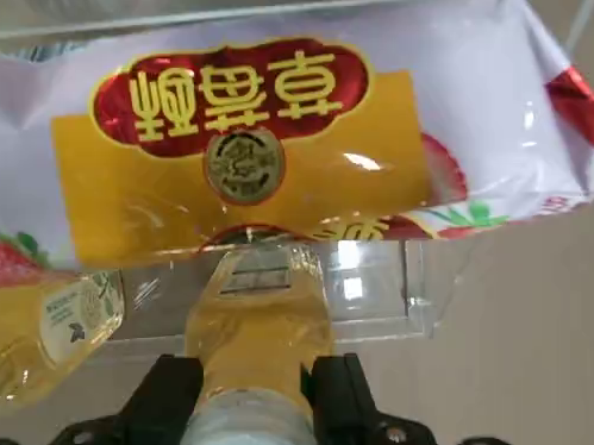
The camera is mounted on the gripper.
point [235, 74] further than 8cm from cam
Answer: yep
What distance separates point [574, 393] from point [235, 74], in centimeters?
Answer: 31.1cm or so.
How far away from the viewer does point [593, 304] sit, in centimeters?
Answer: Around 29.1cm.
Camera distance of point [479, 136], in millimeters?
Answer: Roughly 104mm.
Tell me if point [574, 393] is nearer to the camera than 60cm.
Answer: yep
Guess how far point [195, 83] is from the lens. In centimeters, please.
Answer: Estimated at 10.4cm.
